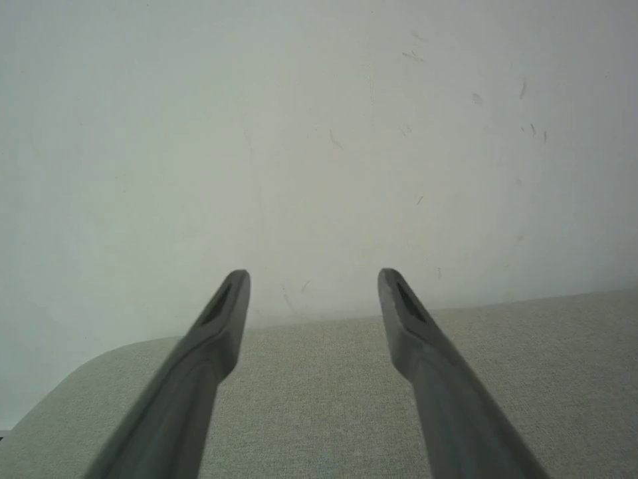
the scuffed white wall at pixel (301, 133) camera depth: 41.0 cm.
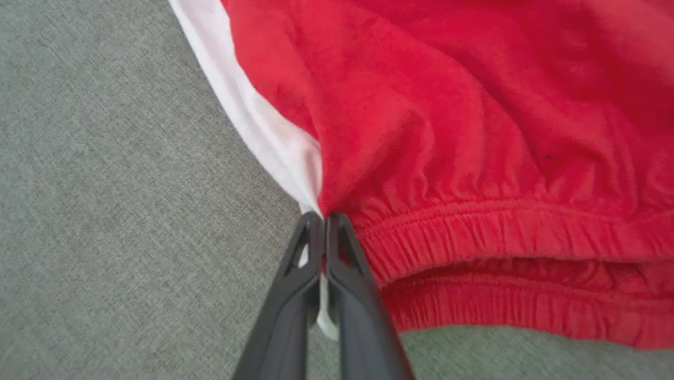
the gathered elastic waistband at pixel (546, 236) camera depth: 11.2 cm.
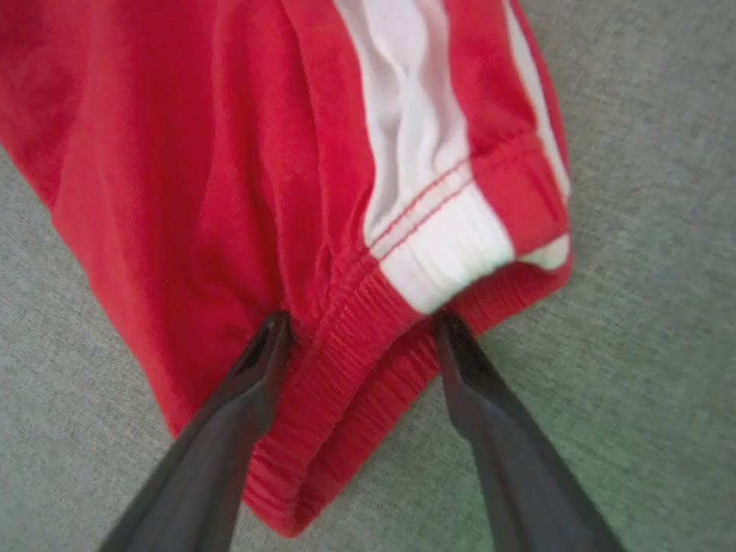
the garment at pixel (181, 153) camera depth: 10.1 cm.
